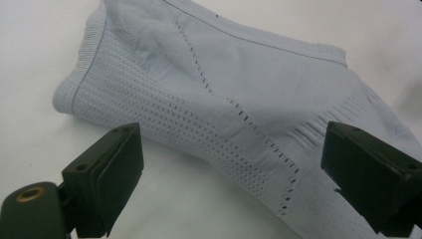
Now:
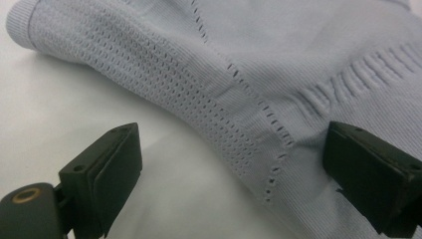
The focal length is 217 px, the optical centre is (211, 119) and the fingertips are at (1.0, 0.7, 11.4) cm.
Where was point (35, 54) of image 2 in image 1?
[72, 118]
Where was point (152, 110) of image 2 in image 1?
[172, 154]
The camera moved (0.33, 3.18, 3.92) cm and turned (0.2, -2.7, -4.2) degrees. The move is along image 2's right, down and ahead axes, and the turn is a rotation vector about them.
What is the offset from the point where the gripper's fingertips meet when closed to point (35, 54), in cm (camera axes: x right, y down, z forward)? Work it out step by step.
Match in image 1: (72, 118)
Lens distortion: small
Without the rotation = (72, 118) rotated by (-0.2, 2.7, 4.2) degrees = (86, 109)
Parallax in y = 109 − 54 = 55 px
Pixels from centre = 109 − 119 = -10 px
Depth = (focal length × move down − pixels from centre × move ahead) ÷ parallax = (217 × 3.18 − (-10) × 3.92) ÷ 55 = (690.06 − (-39.2)) ÷ 55 = 729.26 ÷ 55 = 13.3 cm
Right of the camera ≈ -10.9 cm
Down from the camera ≈ -4.1 cm
From the fingertips = (right, down, depth) − fingertips = (-10.9, -4.1, 13.3) − (1.0, 0.7, 11.4) = (-11.9, -4.8, 1.9) cm
Would closing now pinch that exact spot? no
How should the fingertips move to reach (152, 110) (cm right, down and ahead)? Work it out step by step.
Match in image 1: (172, 154)
Lens distortion: small
Without the rotation = (172, 154) rotated by (-0.2, 2.7, 4.2) degrees = (180, 152)
Parallax in y = 152 − 110 = 42 px
Pixels from centre = 152 − 119 = 33 px
Depth = (focal length × move down − pixels from centre × move ahead) ÷ parallax = (217 × 3.18 − 33 × 3.92) ÷ 42 = (690.06 − 129.36) ÷ 42 = 560.7 ÷ 42 = 13.4 cm
Right of the camera = (x − centre x) × depth ÷ focal length = (152 − 211) × 13.4 ÷ 217 = -3.6 cm
Down from the camera = (y − centre y) × depth ÷ focal length = (110 − 119) × 13.4 ÷ 217 = -0.6 cm
From the fingertips = (right, down, depth) − fingertips = (-3.6, -0.6, 13.4) − (1.0, 0.7, 11.4) = (-4.6, -1.3, 2.0) cm
Would closing now pinch that exact spot? no
